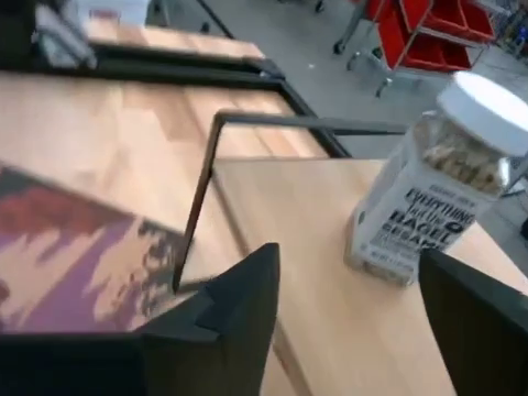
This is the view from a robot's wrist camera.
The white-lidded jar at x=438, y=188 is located 70 mm from the end effector's fingertips.
